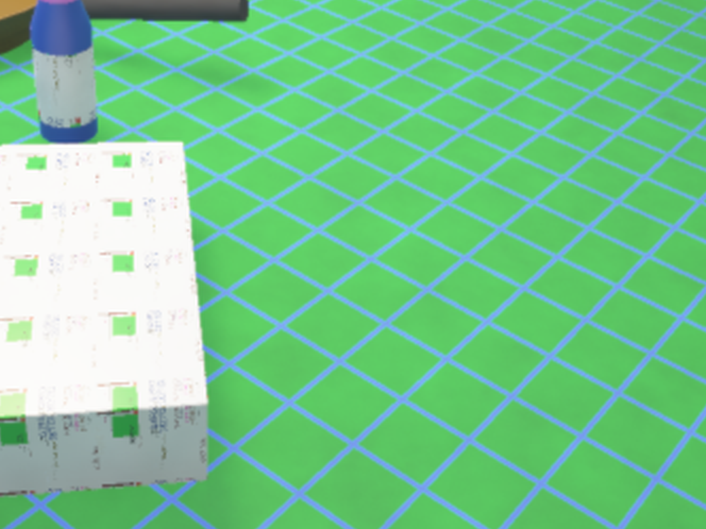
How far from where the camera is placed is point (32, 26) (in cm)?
75.0

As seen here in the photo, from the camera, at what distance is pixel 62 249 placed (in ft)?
2.01

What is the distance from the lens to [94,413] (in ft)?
1.71

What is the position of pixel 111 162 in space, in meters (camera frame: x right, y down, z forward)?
(-0.152, -0.065, 0.685)

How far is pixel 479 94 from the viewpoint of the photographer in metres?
0.91

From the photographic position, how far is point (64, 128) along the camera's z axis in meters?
0.79

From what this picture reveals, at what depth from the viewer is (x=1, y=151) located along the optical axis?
2.244ft

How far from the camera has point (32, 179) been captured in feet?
2.18

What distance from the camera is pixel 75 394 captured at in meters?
0.53

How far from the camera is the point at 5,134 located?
31.56 inches
